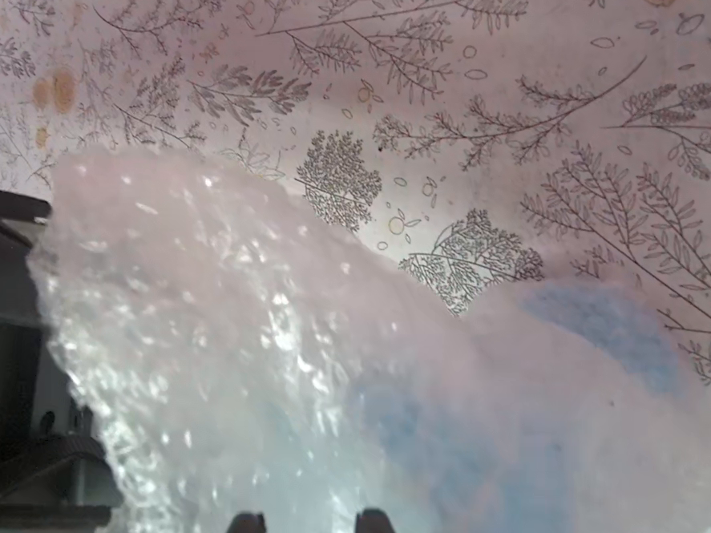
<question>what is distance of the surface at (520,93) to the camera
Measure in centimeters. A rough figure will do.</question>
<answer>26</answer>
<question>Which of the surface at (19,29) and the surface at (570,143) is at the greater distance from the camera?</question>
<answer>surface at (19,29)</answer>
<question>Tell me if the surface at (114,104) is nearer to the camera than 20 centimeters.</question>
<answer>no</answer>
<question>Which one is deeper in the image, the surface at (655,139) or the surface at (432,193)?</question>
<answer>surface at (432,193)</answer>
